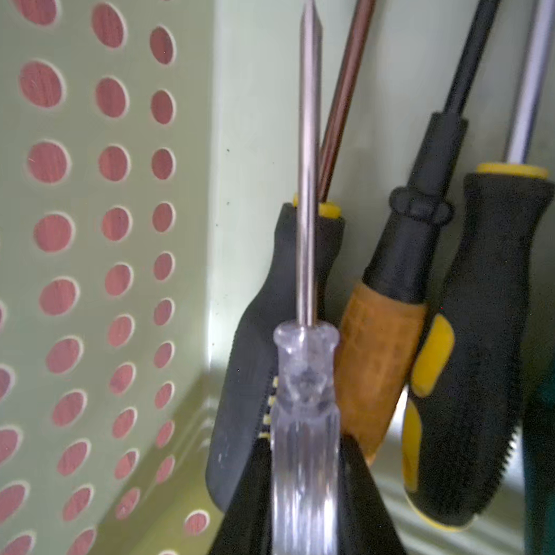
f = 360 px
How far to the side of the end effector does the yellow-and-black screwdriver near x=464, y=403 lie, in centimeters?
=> 3.7 to the right
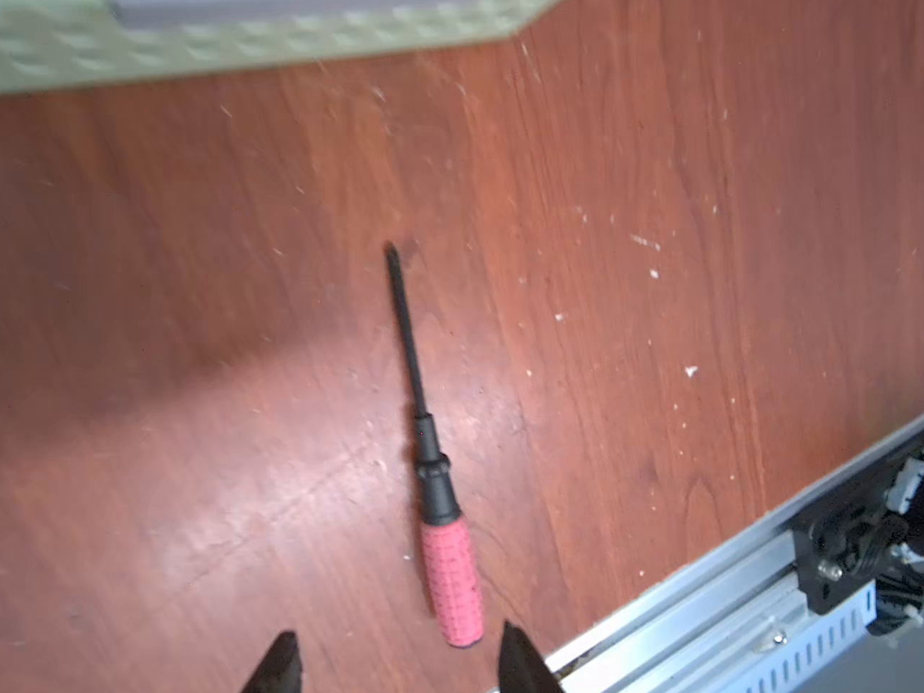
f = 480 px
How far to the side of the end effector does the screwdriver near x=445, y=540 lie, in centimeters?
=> 1.9 to the right
